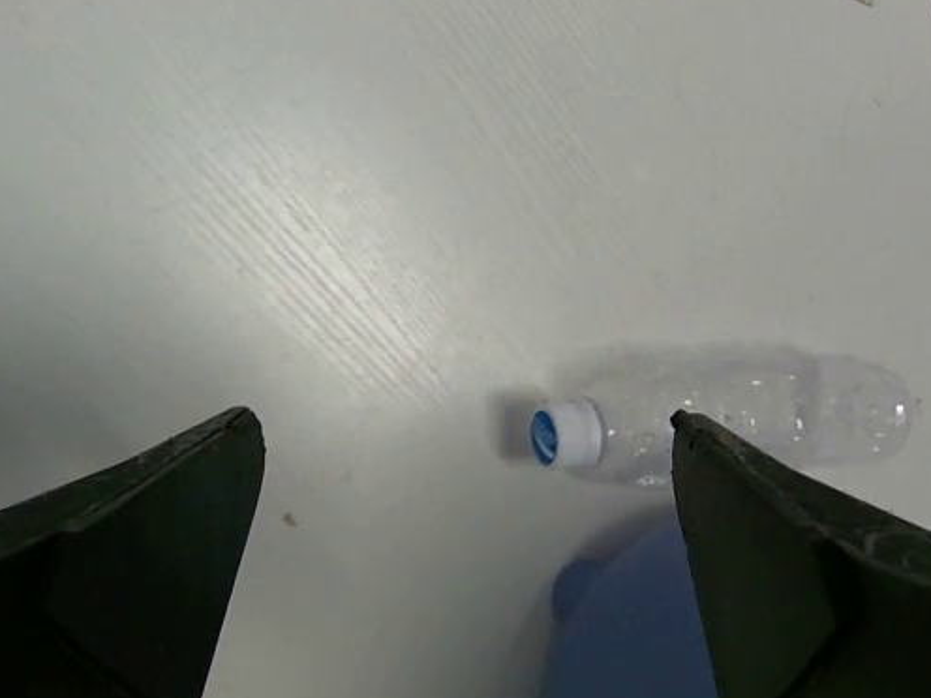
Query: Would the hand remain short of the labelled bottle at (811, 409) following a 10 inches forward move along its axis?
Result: no
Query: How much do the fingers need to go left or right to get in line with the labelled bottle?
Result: right 6.6 inches
